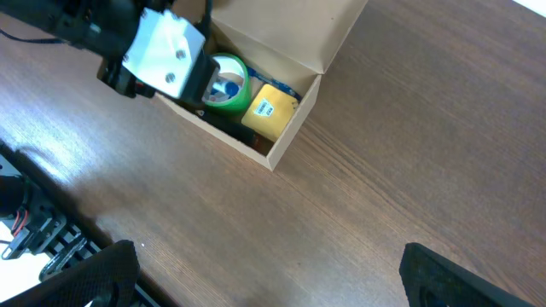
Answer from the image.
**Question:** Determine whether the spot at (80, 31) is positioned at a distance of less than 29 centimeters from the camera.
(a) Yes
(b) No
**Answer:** a

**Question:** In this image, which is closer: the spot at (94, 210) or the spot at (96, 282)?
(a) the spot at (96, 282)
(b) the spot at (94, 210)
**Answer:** a

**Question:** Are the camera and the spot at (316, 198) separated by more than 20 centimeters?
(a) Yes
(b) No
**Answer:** a

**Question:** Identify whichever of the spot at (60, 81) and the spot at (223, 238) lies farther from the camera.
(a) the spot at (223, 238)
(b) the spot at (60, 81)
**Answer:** b

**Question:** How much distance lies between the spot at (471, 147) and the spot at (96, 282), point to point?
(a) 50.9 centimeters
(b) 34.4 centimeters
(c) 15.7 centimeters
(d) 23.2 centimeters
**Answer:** a

